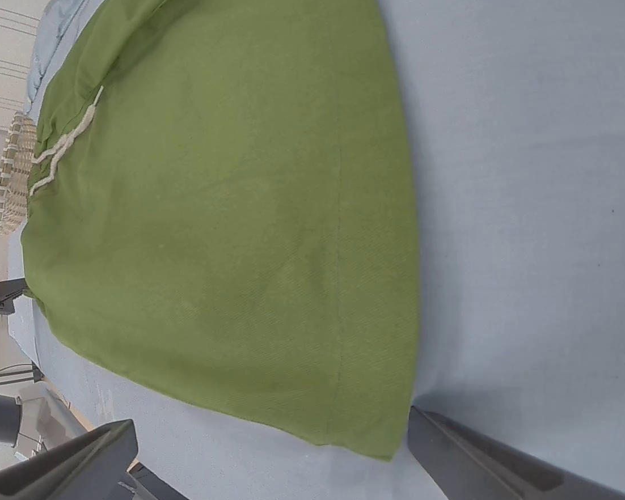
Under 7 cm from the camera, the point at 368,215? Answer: no
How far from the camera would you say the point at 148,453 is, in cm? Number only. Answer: 15.2
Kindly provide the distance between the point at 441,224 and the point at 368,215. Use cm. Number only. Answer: 2.2
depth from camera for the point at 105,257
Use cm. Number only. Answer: 15.6
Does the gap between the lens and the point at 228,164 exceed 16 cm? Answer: no
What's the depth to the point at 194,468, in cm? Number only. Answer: 12.7
